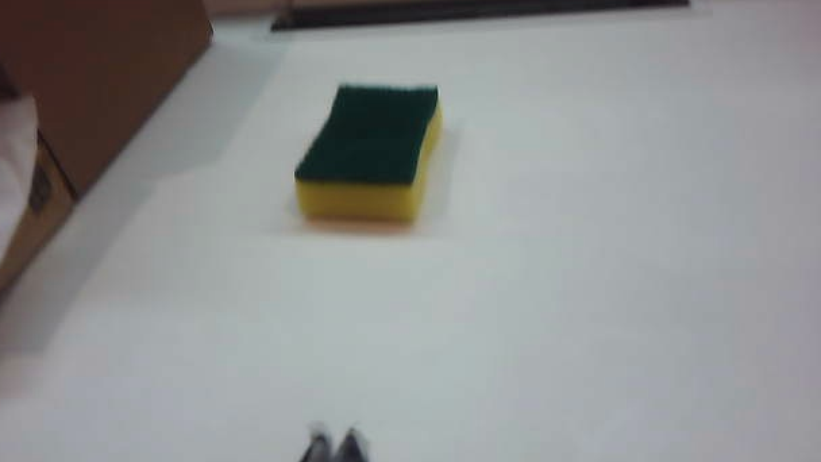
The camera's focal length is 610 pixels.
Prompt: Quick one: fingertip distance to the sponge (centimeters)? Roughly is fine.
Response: 26 cm

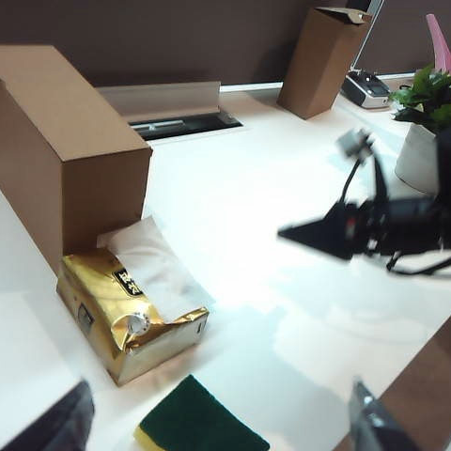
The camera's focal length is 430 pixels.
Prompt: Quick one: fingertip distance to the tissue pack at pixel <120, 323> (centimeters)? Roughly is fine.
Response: 34 cm

